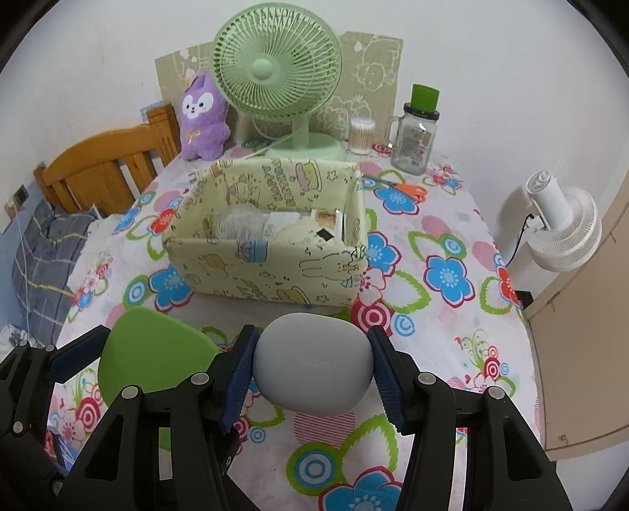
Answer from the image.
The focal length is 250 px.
How much distance separates the camera from the flowered tablecloth at pixel (454, 218)?
Answer:
Roughly 380 mm.
Am I right that the rounded pale grey case at pixel (313, 366) is closer to the camera than the cartoon-print storage box at pixel (274, 271), or not? Write 1 for yes and 0 for no.
Answer:
1
What depth does the camera see pixel (503, 293) at?
Answer:
Roughly 281 mm.
